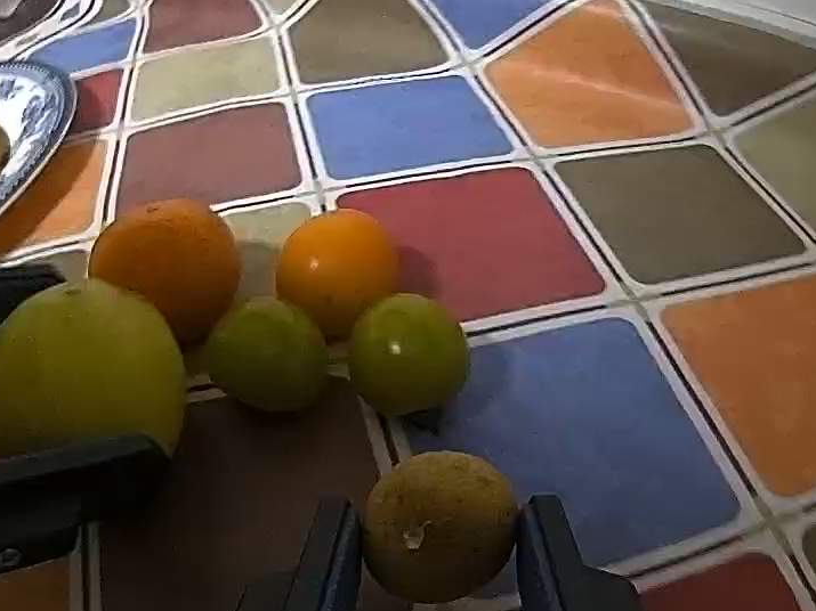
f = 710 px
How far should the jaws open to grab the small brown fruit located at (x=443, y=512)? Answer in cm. 2.5 cm
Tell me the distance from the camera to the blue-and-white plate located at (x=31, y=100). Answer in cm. 28.0 cm
